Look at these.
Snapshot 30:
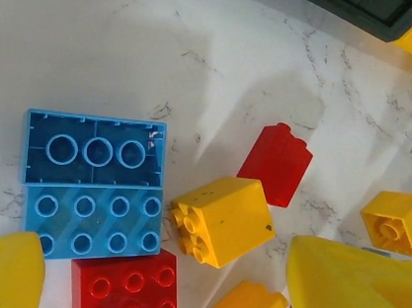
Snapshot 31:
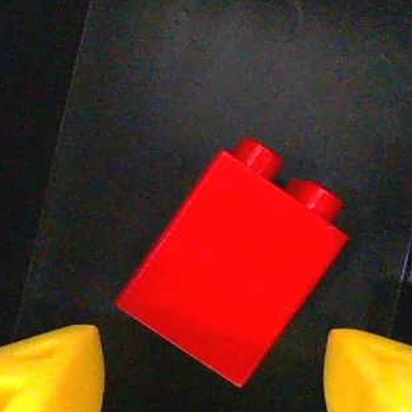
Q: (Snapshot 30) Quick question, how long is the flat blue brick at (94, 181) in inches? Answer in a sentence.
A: Physically, the flat blue brick at (94, 181) is about 2.5 inches in length.
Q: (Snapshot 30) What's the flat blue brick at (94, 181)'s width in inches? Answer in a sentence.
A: The flat blue brick at (94, 181) measures 1.2 inches across.
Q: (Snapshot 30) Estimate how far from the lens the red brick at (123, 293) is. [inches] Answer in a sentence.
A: The camera's distance to the red brick at (123, 293) comes out to 6.9 inches.
